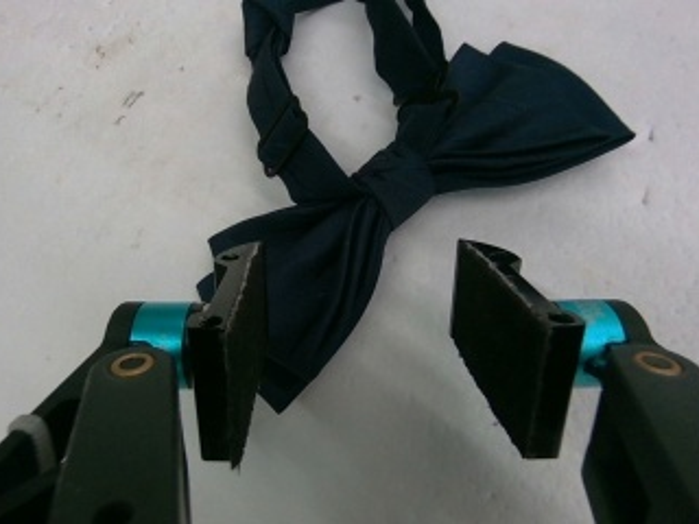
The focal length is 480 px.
| distance from camera to point <475, 374> | 9 centimetres |
| point <136, 210> camera depth | 15 centimetres |
| measured depth of point <86, 280> | 14 centimetres |
